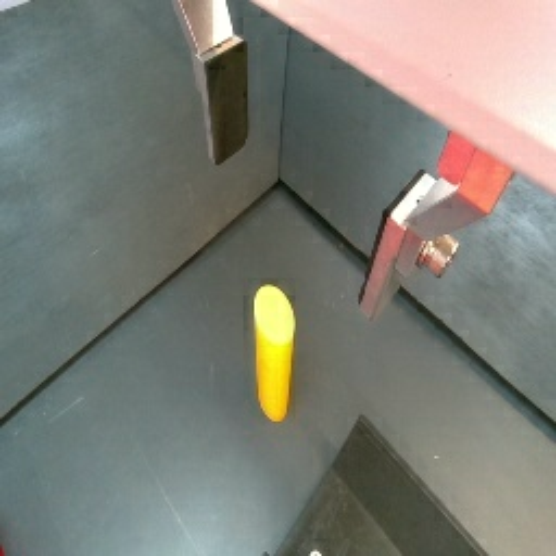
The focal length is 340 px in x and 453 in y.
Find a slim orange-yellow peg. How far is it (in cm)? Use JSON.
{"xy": [274, 320], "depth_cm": 21.1}
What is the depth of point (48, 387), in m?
0.296
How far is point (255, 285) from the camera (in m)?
0.348
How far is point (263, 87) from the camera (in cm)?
38.8
